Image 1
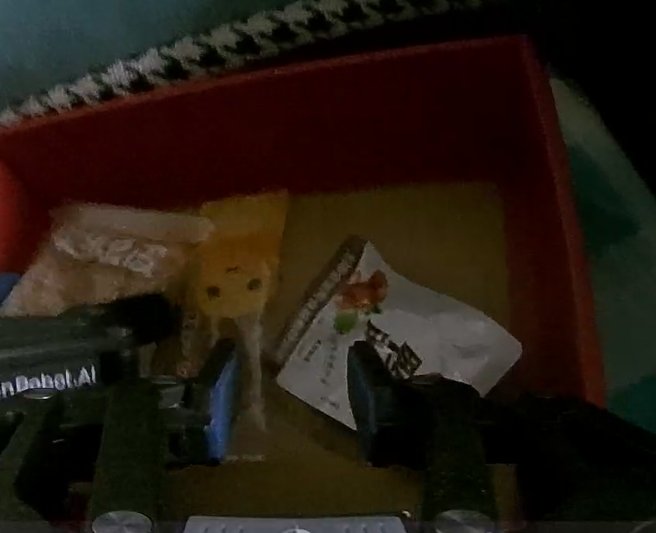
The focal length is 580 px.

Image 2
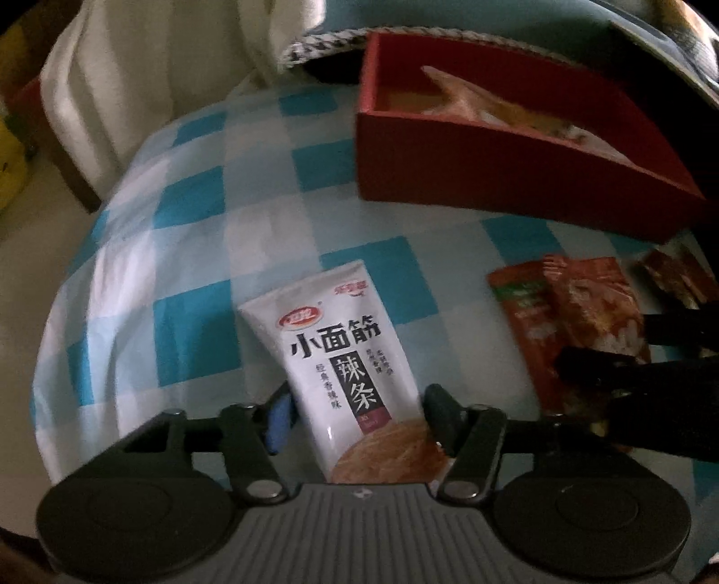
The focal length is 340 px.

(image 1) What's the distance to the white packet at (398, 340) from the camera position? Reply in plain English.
Seen from the camera, the white packet at (398, 340) lies at a depth of 198 mm.
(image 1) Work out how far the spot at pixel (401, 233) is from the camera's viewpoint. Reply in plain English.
From where the picture was taken, the spot at pixel (401, 233) is about 244 mm away.
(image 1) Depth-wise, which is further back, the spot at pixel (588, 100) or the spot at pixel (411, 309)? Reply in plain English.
Between the spot at pixel (588, 100) and the spot at pixel (411, 309), the more distant from the lens is the spot at pixel (588, 100).
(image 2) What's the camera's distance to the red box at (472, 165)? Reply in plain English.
The red box at (472, 165) lies at roughly 172 mm from the camera.
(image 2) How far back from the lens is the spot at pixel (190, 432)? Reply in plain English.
The distance from the camera to the spot at pixel (190, 432) is 83 mm.
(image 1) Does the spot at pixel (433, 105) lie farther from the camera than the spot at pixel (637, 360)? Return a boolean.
True
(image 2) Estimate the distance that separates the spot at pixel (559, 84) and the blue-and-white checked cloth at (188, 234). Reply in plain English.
The spot at pixel (559, 84) and the blue-and-white checked cloth at (188, 234) sit about 374 mm from each other.
